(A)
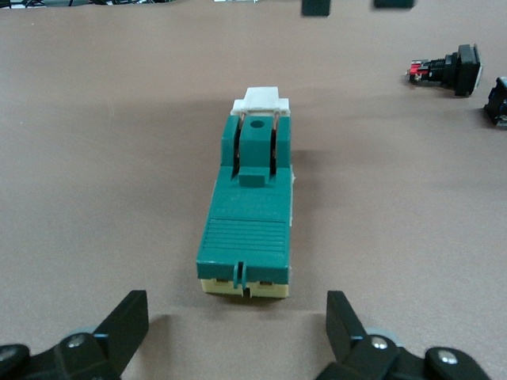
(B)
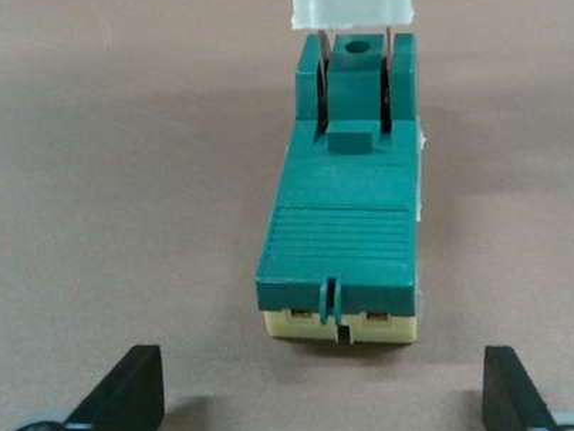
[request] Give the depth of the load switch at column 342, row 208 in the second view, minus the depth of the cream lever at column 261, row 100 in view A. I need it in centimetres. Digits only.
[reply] -4.5
